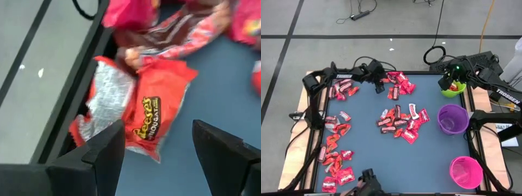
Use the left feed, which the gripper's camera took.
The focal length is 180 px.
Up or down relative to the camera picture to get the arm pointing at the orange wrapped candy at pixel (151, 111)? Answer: That's a move up.
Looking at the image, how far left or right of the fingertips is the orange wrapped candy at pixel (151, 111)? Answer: Roughly 0.6 centimeters to the left for the orange wrapped candy at pixel (151, 111).
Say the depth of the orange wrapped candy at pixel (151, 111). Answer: The depth is 11.2 centimeters.
